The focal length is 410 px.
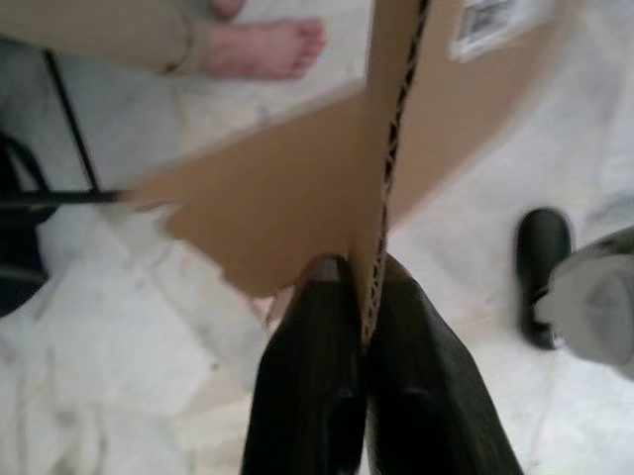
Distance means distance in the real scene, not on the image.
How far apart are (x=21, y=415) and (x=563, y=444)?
3.595ft

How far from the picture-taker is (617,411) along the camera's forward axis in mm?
537

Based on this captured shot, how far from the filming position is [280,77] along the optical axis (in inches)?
25.10

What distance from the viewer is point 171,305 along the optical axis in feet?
2.54

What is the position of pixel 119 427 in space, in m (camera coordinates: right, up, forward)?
(-0.418, -0.395, 0.829)

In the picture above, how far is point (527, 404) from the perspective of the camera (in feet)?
1.88

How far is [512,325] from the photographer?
0.58 m

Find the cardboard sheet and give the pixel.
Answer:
(296,188)

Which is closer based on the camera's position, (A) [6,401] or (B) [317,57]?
(B) [317,57]

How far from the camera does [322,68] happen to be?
612 millimetres

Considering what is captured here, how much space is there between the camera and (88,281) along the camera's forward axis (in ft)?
2.79

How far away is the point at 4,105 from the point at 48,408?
2.266ft

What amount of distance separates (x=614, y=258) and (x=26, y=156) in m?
1.05

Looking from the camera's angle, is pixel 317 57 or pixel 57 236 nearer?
pixel 317 57

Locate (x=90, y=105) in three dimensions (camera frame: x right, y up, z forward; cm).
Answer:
(-49.5, 28.5, 85.8)

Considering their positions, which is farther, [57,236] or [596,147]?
[57,236]

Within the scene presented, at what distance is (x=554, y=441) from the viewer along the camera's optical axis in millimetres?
564

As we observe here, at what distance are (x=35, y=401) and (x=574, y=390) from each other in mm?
1070
